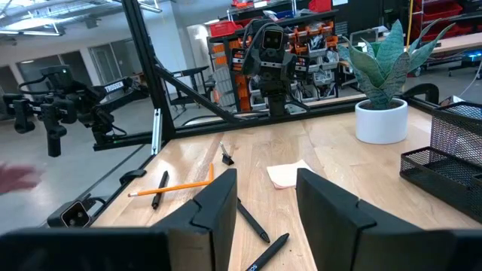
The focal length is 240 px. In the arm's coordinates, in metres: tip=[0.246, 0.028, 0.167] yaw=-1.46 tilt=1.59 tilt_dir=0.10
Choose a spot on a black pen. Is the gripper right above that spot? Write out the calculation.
Black pen: at (245, 213)
Where the gripper would land: below the image
Gap right in the image ≈ -0.040 m
Gap up in the image ≈ 0.211 m
Image right, in the arm's axes = (cos(yaw), sin(yaw)) = (cos(-1.46), sin(-1.46)) = (0.111, -0.994)
Image up, in the arm's axes = (-sin(yaw), cos(yaw)) = (0.994, 0.111)
Move = gap right · image right + gap up · image up = -0.040 · (0.111, -0.994) + 0.211 · (0.994, 0.111) = (0.205, 0.063) m
New position = tip + move = (0.246, 0.028) + (0.205, 0.063) = (0.451, 0.091) m
Distance to move = √(0.205² + 0.063²) = 0.214 m
Lined up (within 0.02 m)? 0.214 ≥ 0.02, so no
